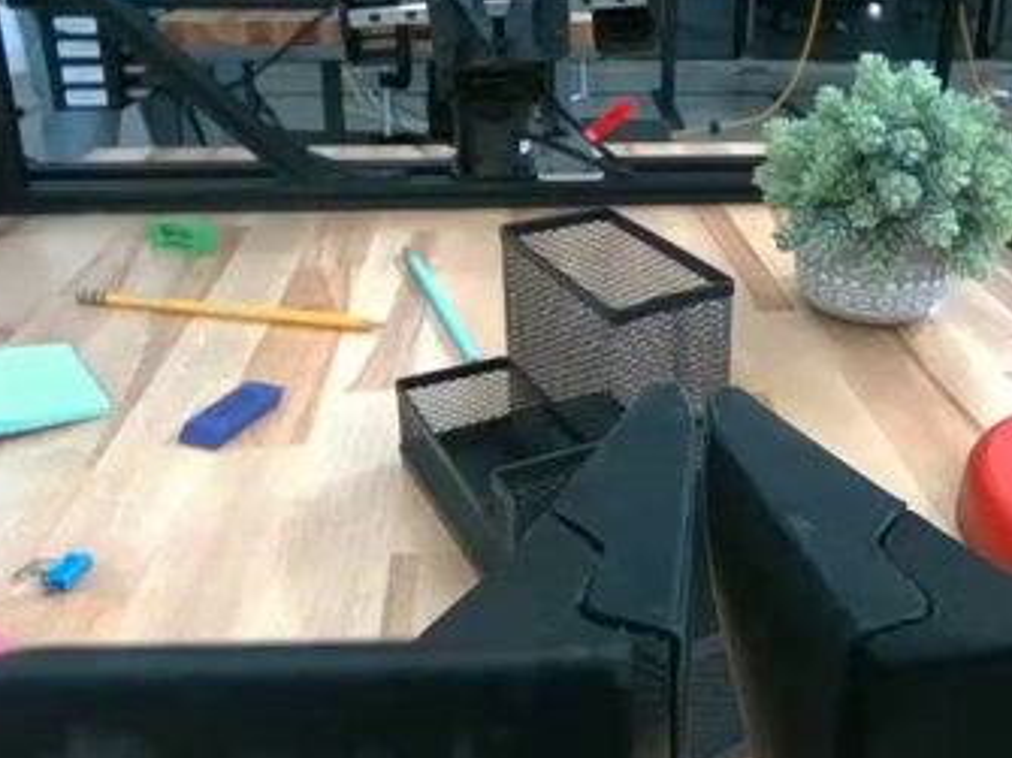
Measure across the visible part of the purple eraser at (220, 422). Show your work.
True span ≈ 5.1 cm
Opposite edges: (189, 443), (275, 386)
Apparent span = √((275 - 189)² + (443 - 386)²) = 103 px
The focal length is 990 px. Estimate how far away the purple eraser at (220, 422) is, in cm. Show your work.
Distance from the camera = focal length · true span / apparent span = 990 · 5.1 / 103 = 49.0 cm
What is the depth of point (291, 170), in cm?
74.8
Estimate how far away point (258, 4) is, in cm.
180.4
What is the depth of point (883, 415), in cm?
48.4
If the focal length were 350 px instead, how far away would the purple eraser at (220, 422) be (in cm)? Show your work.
Distance from the camera = focal length · true span / apparent span = 350 · 5.1 / 103 = 17.3 cm
